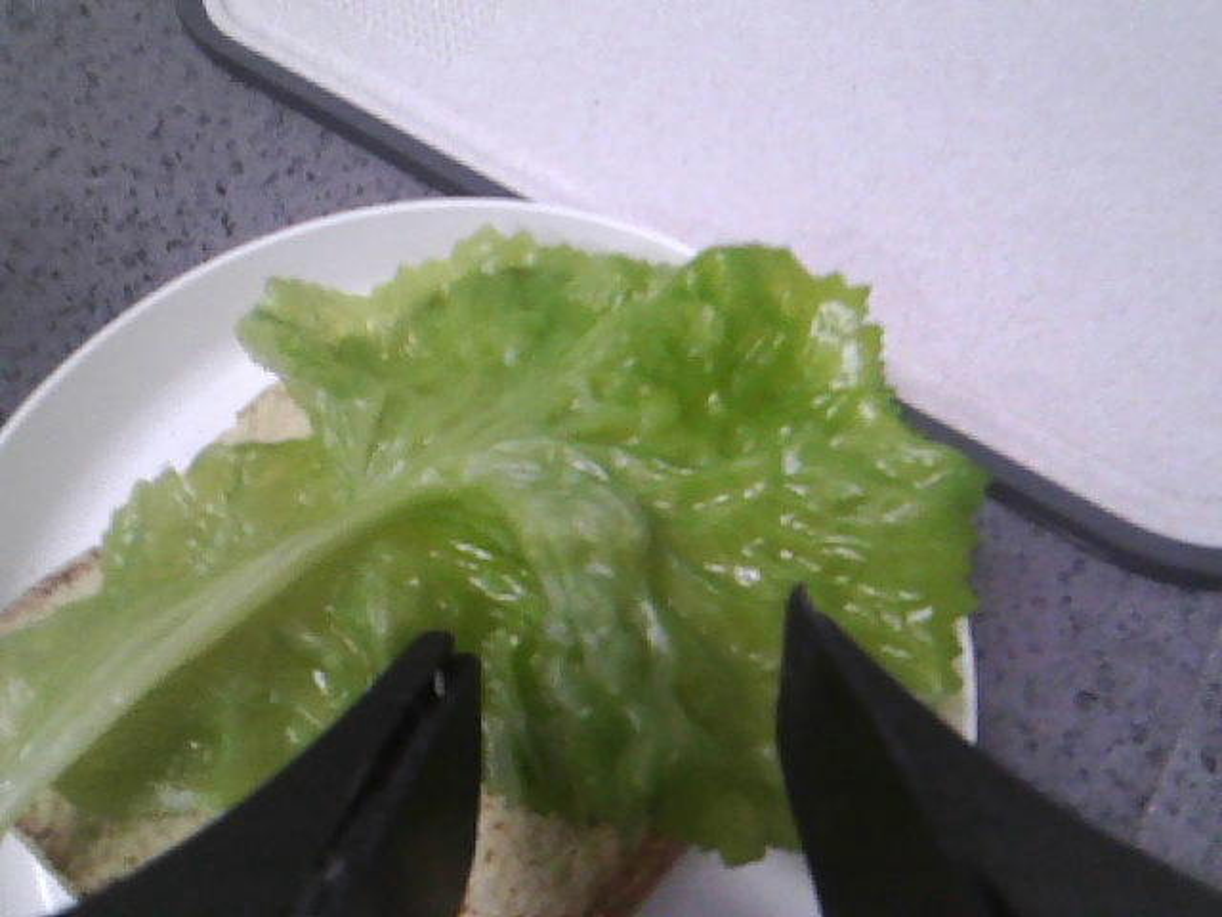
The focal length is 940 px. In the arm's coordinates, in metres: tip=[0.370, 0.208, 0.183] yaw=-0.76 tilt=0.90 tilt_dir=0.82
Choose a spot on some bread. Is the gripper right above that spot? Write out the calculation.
Bread: at (541, 868)
Spot straight below the gripper: (632, 733)
Offset right in the image ≈ -0.014 m
Offset up in the image ≈ -0.015 m
Image right, in the arm's axes = (cos(yaw), sin(yaw)) = (cos(-0.76), sin(-0.76)) = (0.725, -0.689)
Image up, in the arm's axes = (-sin(yaw), cos(yaw)) = (0.689, 0.725)
Move = offset right · image right + offset up · image up = -0.014 · (0.725, -0.689) + (-0.015) · (0.689, 0.725) = (-0.020, -0.001) m
Goal = tip + move = (0.370, 0.208) + (-0.020, -0.001) = (0.350, 0.207) m
Length of the move = √((-0.020)² + (-0.001)²) = 0.02002 m
Lined up (within 0.02 m)? 0.02002 ≥ 0.02, so no
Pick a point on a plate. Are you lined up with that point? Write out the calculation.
Plate: at (163, 381)
Spot straight below the gripper: (632, 733)
Offset right in the image ≈ -0.095 m
Offset up in the image ≈ 0.080 m
Image right, in the arm's axes = (cos(yaw), sin(yaw)) = (cos(-0.76), sin(-0.76)) = (0.725, -0.689)
Image up, in the arm's axes = (-sin(yaw), cos(yaw)) = (0.689, 0.725)
Move = offset right · image right + offset up · image up = -0.095 · (0.725, -0.689) + 0.080 · (0.689, 0.725) = (-0.014, 0.123) m
Goal = tip + move = (0.370, 0.208) + (-0.014, 0.123) = (0.356, 0.331) m
Length of the move = √((-0.014)² + 0.123²) = 0.124 m
Lined up (within 0.02 m)? 0.124 ≥ 0.02, so no
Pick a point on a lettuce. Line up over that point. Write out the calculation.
Lettuce: at (575, 459)
Spot straight below the gripper: (632, 733)
Offset right in the image ≈ -0.007 m
Offset up in the image ≈ 0.040 m
Image right, in the arm's axes = (cos(yaw), sin(yaw)) = (cos(-0.76), sin(-0.76)) = (0.725, -0.689)
Image up, in the arm's axes = (-sin(yaw), cos(yaw)) = (0.689, 0.725)
Move = offset right · image right + offset up · image up = -0.007 · (0.725, -0.689) + 0.040 · (0.689, 0.725) = (0.022, 0.034) m
Goal = tip + move = (0.370, 0.208) + (0.022, 0.034) = (0.392, 0.242) m
Length of the move = √(0.022² + 0.034²) = 0.040 m
Already lined up (within 0.02 m)? 0.040 ≥ 0.02, so no
